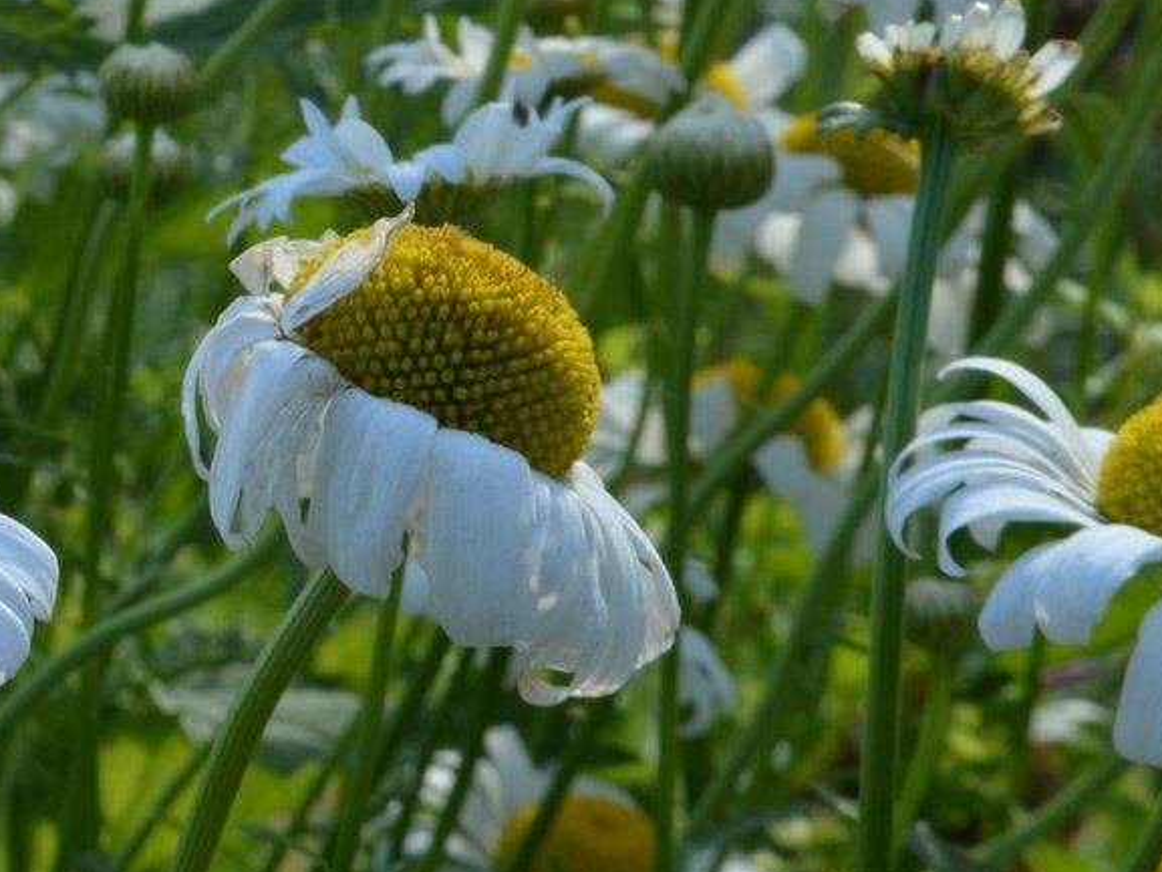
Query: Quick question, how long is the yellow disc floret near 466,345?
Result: I'd guess 1.0in.
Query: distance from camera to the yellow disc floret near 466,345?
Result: The yellow disc floret near 466,345 sits about 14.2in away.
